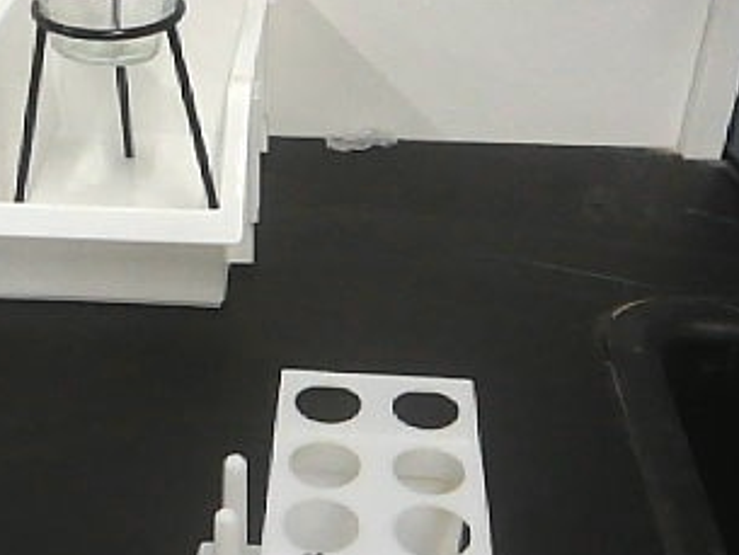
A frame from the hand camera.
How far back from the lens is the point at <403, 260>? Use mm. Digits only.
684
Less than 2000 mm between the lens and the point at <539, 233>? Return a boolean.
True
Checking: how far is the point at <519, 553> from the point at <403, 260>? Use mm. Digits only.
229
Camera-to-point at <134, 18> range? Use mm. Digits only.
613
